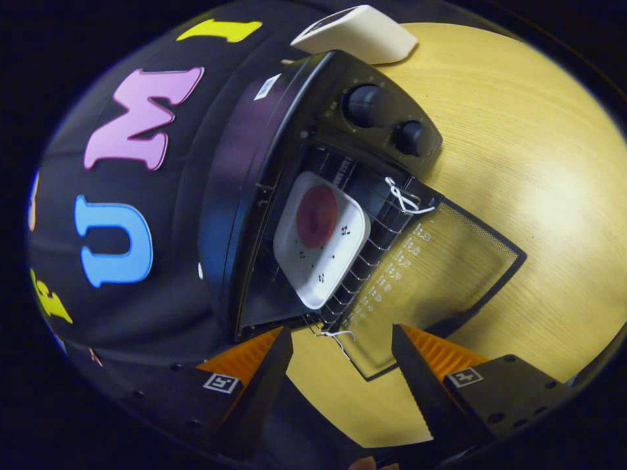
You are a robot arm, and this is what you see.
Operator: Is it pixel (324, 198) or the black toaster oven located at (284, 130) that's closer to the camera?
A: pixel (324, 198) B: the black toaster oven located at (284, 130)
Robot: B: the black toaster oven located at (284, 130)
Operator: Is it pixel (388, 305) or pixel (506, 230) that's closer to the camera?
A: pixel (388, 305) B: pixel (506, 230)
Robot: B: pixel (506, 230)
Operator: Is it the white square plate located at (323, 264) or pixel (305, 344) that's closer to the camera?
A: the white square plate located at (323, 264) B: pixel (305, 344)
Robot: A: the white square plate located at (323, 264)
Operator: Is it pixel (472, 234) or pixel (396, 388) that's closer to the camera?
A: pixel (396, 388) B: pixel (472, 234)
Robot: B: pixel (472, 234)
Operator: Where along the depth axis is pixel (485, 191), counting from the camera?
A: 32.2 centimeters B: 9.0 centimeters C: 17.0 centimeters D: 60.9 centimeters
Robot: C: 17.0 centimeters
Operator: I need the actual distance from the white square plate located at (323, 264) to the black toaster oven located at (284, 130), not the on-screen one.
A: 10.5 centimeters B: 28.1 centimeters C: 6.4 centimeters D: 17.2 centimeters
Robot: D: 17.2 centimeters
